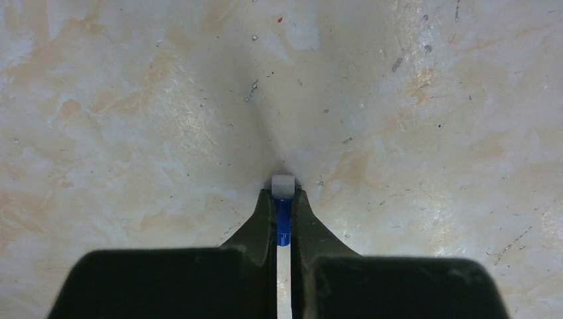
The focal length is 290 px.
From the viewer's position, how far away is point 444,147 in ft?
0.448

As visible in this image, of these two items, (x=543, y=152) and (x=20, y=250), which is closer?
(x=543, y=152)

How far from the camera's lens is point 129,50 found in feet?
0.389

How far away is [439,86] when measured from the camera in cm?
12.3

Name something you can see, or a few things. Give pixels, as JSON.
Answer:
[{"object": "small blue pen cap", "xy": [283, 224]}]

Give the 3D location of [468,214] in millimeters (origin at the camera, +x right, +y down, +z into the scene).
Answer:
(100, 30, 156)

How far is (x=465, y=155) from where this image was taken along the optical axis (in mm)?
139

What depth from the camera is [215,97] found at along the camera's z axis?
0.128 metres

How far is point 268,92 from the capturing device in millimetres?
126

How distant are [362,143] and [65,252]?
0.630 ft

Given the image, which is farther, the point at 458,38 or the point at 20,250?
the point at 20,250

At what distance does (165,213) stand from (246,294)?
134 mm

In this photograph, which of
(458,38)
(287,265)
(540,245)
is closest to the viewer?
(287,265)

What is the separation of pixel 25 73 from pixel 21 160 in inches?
1.93

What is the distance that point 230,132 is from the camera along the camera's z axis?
13.6cm

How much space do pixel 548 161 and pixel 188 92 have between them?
175 mm

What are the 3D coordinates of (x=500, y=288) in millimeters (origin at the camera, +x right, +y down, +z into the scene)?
(139, 84, 184)

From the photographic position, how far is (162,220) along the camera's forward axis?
16.3 centimetres
